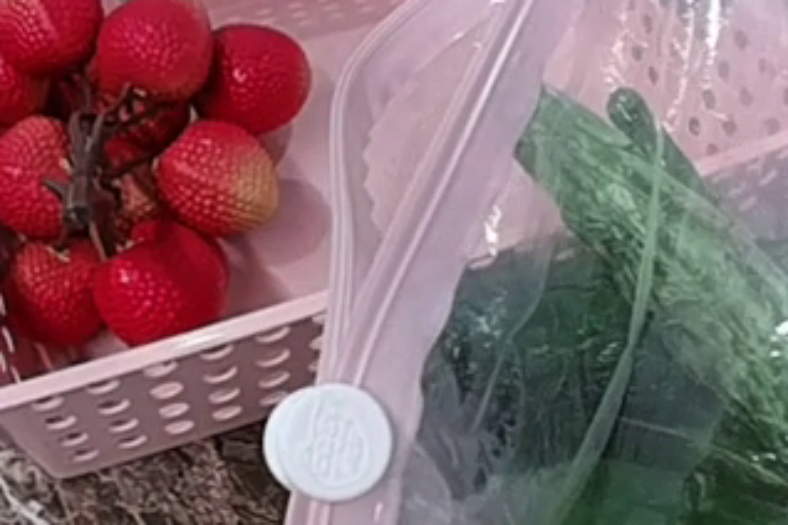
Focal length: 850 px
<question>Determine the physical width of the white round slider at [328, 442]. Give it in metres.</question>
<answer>0.018m</answer>
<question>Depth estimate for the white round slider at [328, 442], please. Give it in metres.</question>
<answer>0.113m</answer>
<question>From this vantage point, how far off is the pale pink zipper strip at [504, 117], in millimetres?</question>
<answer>123mm</answer>
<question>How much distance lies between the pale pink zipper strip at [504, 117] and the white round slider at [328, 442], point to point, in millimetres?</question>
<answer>54mm</answer>
